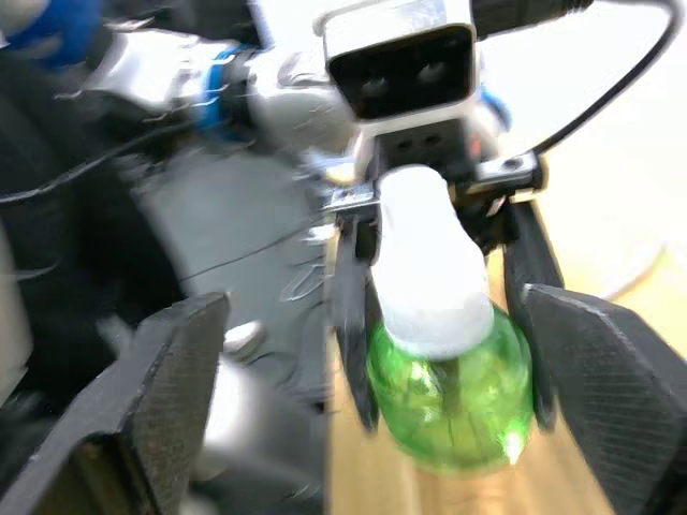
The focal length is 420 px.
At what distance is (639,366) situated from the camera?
0.210 ft

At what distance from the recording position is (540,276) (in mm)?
144

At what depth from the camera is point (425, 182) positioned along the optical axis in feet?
0.405

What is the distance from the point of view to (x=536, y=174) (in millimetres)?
151

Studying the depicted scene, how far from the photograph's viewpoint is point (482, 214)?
0.506 feet

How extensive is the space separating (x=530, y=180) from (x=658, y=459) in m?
0.110

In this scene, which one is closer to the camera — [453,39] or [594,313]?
[594,313]

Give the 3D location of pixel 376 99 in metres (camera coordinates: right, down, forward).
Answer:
(0.011, -0.052, 0.136)

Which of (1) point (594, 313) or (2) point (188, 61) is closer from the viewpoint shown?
(1) point (594, 313)

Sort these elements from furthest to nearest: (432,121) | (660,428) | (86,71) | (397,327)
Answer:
1. (86,71)
2. (432,121)
3. (397,327)
4. (660,428)

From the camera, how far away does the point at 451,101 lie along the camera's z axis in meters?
0.138

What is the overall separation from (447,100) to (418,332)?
8.1cm

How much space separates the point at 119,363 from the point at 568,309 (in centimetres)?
8.3

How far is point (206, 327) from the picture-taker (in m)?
0.086

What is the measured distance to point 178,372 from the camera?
0.072 metres

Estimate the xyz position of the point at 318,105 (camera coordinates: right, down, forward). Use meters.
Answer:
(-0.015, -0.092, 0.251)

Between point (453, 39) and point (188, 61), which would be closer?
point (453, 39)

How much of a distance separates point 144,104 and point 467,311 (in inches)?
10.79

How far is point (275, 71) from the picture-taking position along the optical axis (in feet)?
0.833

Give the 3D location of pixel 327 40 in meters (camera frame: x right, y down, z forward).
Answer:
(-0.004, -0.065, 0.123)

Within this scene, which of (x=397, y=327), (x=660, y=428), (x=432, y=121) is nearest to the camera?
(x=660, y=428)

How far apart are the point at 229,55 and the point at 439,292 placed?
245 mm

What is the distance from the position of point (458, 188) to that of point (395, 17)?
6.1 cm
